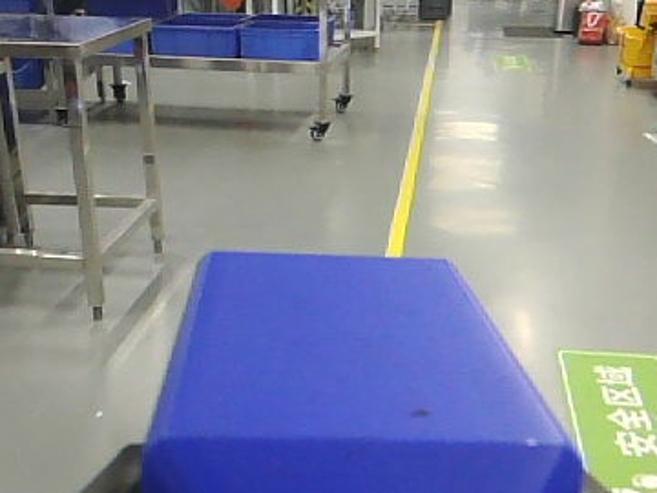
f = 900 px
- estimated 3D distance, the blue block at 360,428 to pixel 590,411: 2.14 metres.
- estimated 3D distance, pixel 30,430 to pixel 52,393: 0.17 metres.
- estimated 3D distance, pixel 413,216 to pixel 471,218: 0.22 metres.
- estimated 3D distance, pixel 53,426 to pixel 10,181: 1.26 metres.
